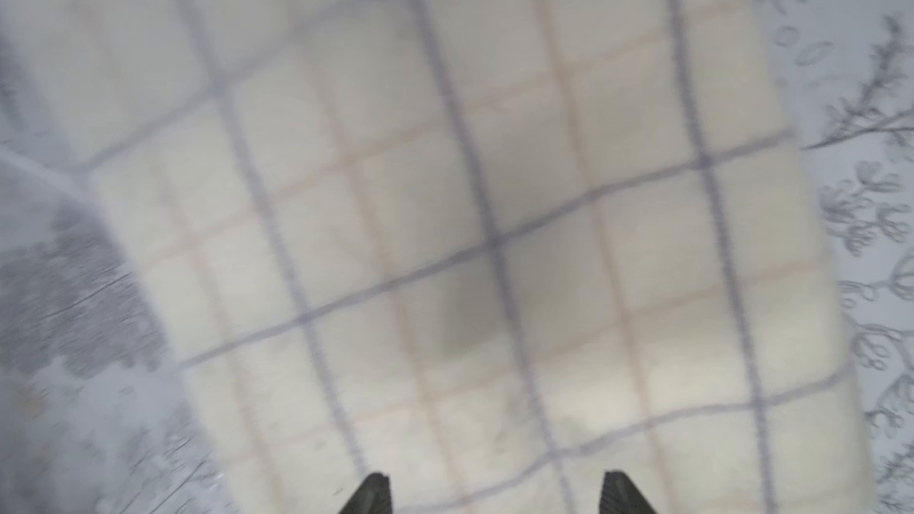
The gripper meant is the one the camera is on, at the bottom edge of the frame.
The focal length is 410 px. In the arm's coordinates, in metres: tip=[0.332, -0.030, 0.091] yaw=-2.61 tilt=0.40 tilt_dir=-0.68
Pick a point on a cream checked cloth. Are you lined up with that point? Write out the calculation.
Cream checked cloth: at (421, 120)
Where the gripper would land: (513, 425)
Gap right in the image ≈ -0.028 m
Gap up in the image ≈ 0.086 m
Image right, in the arm's axes = (cos(yaw), sin(yaw)) = (cos(-2.61), sin(-2.61)) = (-0.862, -0.507)
Image up, in the arm's axes = (-sin(yaw), cos(yaw)) = (0.507, -0.862)
Move = gap right × image right + gap up × image up = -0.028 × (-0.862, -0.507) + 0.086 × (0.507, -0.862) = (0.068, -0.060) m
Goal = tip + move = (0.332, -0.030) + (0.068, -0.060) = (0.400, -0.090) m
Length of the move = √(0.068² + (-0.060)²) = 0.091 m
Lined up (within 0.02 m)? 0.091 ≥ 0.02, so no
